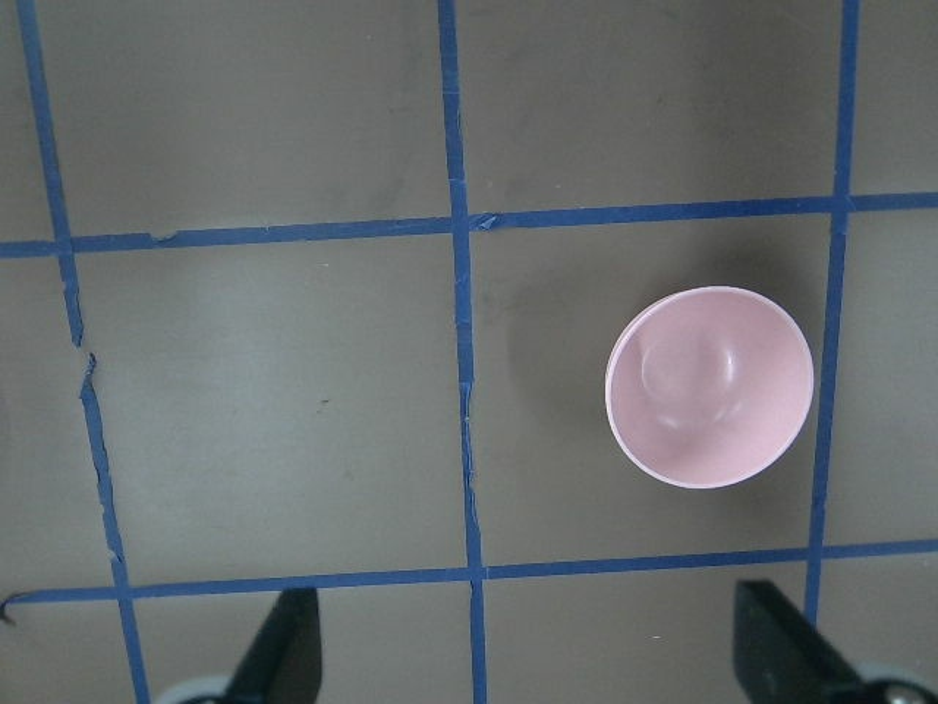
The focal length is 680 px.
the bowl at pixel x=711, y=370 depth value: 17.1 inches
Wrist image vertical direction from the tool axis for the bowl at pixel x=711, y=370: up
